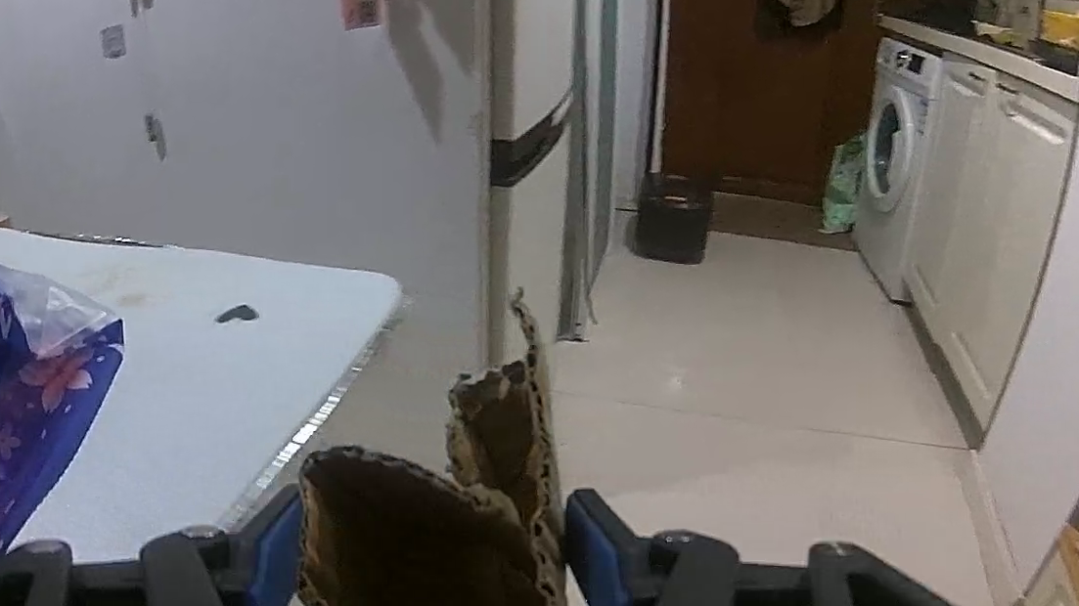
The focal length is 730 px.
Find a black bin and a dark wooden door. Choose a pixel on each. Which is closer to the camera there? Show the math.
Black bin: at (673, 218), depth ~ 230.9 cm
Dark wooden door: at (752, 35), depth ~ 254.1 cm
Compare the depths: 230.9 < 254.1
Closer to the camera: black bin
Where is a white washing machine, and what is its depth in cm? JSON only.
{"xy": [895, 154], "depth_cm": 199.6}
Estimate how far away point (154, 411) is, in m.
0.38
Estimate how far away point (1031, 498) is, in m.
0.99
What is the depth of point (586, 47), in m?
1.54
